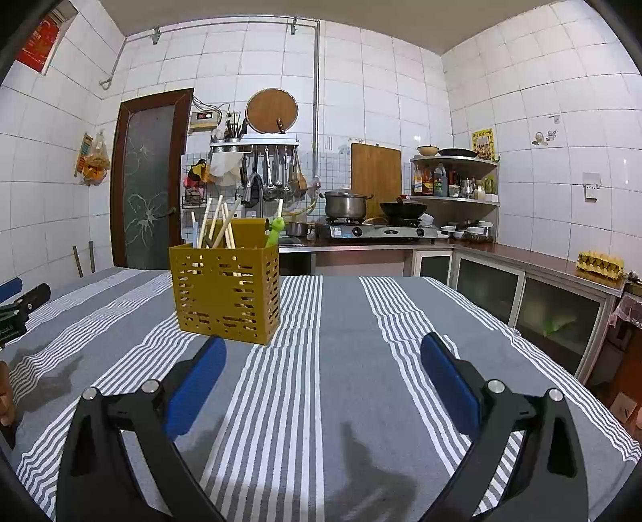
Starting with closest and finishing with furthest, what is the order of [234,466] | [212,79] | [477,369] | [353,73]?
[234,466], [477,369], [212,79], [353,73]

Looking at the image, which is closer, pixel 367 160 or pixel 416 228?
pixel 416 228

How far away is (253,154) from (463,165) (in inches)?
61.88

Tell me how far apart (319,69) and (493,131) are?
1469 mm

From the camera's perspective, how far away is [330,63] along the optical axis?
1.488 meters

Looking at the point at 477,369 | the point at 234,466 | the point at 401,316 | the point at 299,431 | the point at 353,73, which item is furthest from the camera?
the point at 353,73

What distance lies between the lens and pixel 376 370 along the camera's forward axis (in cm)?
25.7

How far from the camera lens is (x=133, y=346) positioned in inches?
10.21

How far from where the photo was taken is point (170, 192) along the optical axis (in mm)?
1428

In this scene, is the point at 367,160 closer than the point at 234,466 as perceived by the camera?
No

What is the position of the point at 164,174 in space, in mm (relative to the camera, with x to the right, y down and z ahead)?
(-1099, -624, 1395)

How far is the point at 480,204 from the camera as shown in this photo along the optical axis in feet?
5.464

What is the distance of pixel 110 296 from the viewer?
40.4 centimetres

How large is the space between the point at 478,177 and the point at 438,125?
647 millimetres

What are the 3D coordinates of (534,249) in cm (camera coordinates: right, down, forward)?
(147.5, -9.5, 124.1)

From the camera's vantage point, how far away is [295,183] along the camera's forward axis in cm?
157.1

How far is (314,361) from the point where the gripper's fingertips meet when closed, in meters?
0.170

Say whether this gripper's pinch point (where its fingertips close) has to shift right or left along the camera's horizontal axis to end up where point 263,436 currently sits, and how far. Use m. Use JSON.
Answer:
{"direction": "left", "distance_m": 0.049}

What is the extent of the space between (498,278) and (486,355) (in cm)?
109.3

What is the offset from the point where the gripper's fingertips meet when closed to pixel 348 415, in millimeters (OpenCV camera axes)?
(23, 100, 62)

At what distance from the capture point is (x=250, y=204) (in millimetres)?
1512

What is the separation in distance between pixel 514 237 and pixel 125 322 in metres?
2.088

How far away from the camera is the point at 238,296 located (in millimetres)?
305

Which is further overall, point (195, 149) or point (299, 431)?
point (195, 149)

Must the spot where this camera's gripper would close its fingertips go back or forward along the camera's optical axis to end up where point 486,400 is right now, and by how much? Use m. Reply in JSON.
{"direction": "back", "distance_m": 0.071}

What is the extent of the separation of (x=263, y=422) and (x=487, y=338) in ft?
1.031

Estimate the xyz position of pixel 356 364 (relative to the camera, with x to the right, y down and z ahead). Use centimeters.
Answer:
(4.1, 11.8, 27.0)
